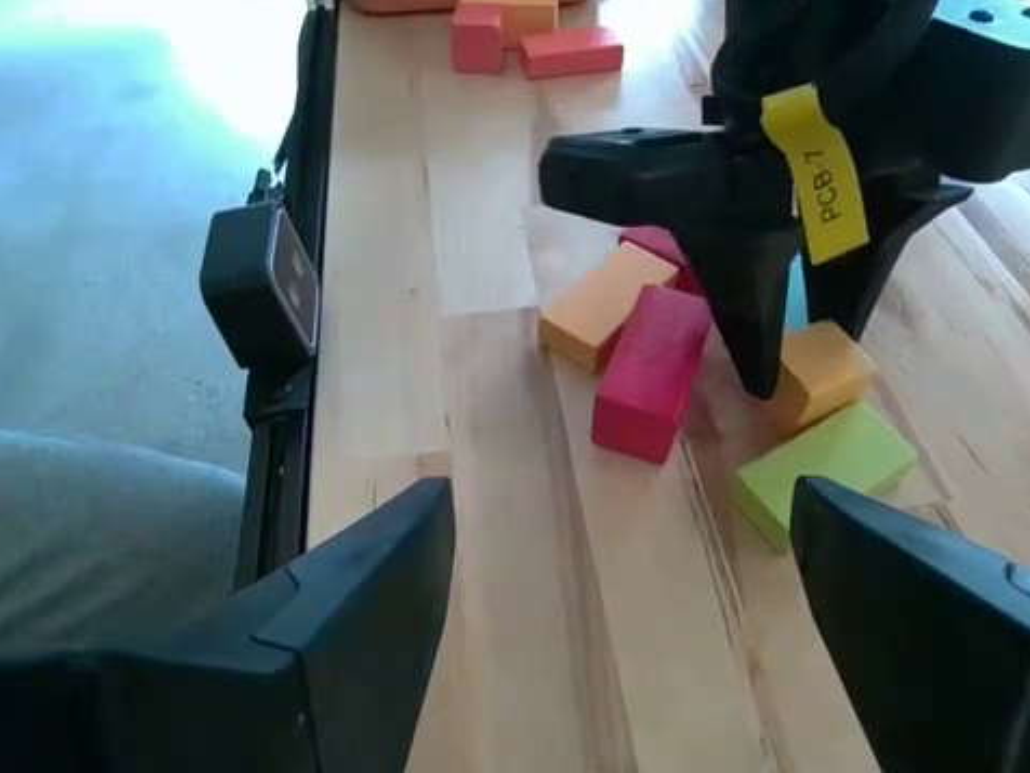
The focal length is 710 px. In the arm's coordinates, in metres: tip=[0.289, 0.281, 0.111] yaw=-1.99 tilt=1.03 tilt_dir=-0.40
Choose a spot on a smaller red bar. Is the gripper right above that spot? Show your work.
Smaller red bar: at (654, 362)
Spot straight below the gripper: (618, 711)
Error right in the picture ≈ 0.017 m
Error up in the picture ≈ 0.109 m
Picture right, in the arm's axes = (cos(yaw), sin(yaw)) = (cos(-1.99), sin(-1.99)) = (-0.407, -0.913)
Picture up, in the arm's axes = (-sin(yaw), cos(yaw)) = (0.913, -0.407)
Move = error right * picture right + error up * picture up = 0.017 * (-0.407, -0.913) + 0.109 * (0.913, -0.407) = (0.093, -0.060) m
Goal = tip + move = (0.289, 0.281) + (0.093, -0.060) = (0.382, 0.221) m
Distance to move = sqrt(0.093^2 + (-0.060)^2) = 0.111 m
Lined up (within 0.02 m)? 0.111 >= 0.02, so no
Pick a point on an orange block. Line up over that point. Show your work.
Orange block: at (583, 321)
Spot straight below the gripper: (618, 711)
Error right in the picture ≈ -0.008 m
Error up in the picture ≈ 0.141 m
Picture right, in the arm's axes = (cos(yaw), sin(yaw)) = (cos(-1.99), sin(-1.99)) = (-0.407, -0.913)
Picture up, in the arm's axes = (-sin(yaw), cos(yaw)) = (0.913, -0.407)
Move = error right * picture right + error up * picture up = -0.008 * (-0.407, -0.913) + 0.141 * (0.913, -0.407) = (0.132, -0.050) m
Goal = tip + move = (0.289, 0.281) + (0.132, -0.050) = (0.421, 0.231) m
Distance to move = sqrt(0.132^2 + (-0.050)^2) = 0.141 m
Lined up already (within 0.02 m)? 0.141 >= 0.02, so no
